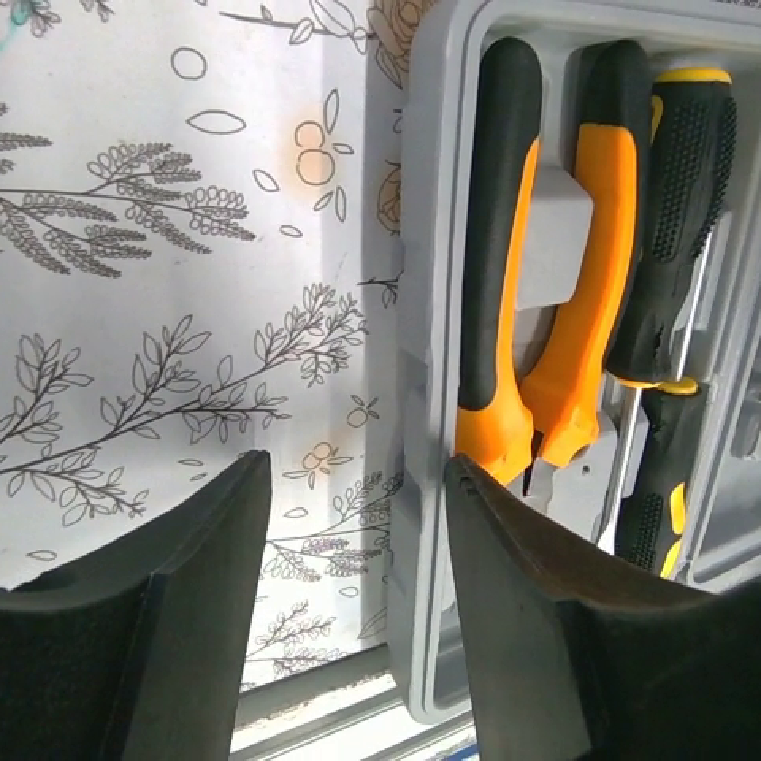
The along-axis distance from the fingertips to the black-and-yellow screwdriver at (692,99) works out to 0.069 m.
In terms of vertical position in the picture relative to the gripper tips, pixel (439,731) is further down.
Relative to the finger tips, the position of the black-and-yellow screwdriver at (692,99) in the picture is higher.
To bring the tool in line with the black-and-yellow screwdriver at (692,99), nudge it right.
